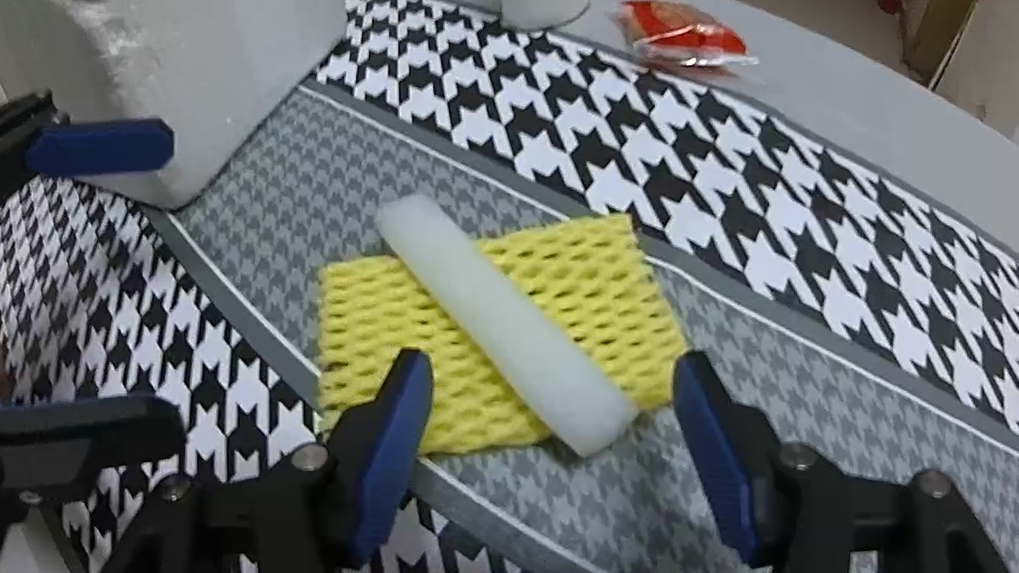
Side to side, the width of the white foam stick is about 0.8 inches.
